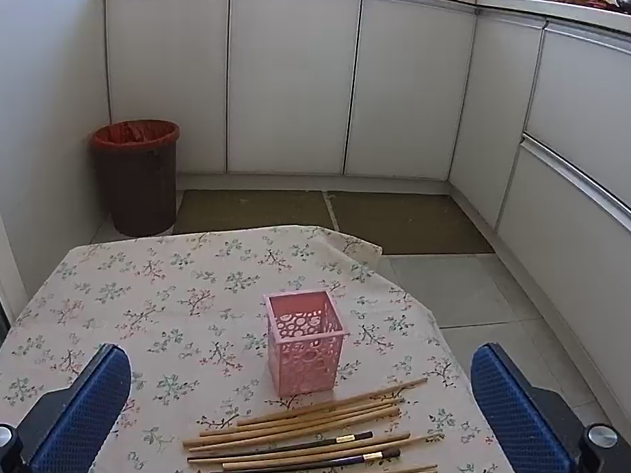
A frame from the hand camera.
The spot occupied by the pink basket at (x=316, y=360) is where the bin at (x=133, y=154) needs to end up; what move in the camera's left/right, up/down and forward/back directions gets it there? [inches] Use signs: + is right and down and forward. [17.9, 13.4, -23.0]
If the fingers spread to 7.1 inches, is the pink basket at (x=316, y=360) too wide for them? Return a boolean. False
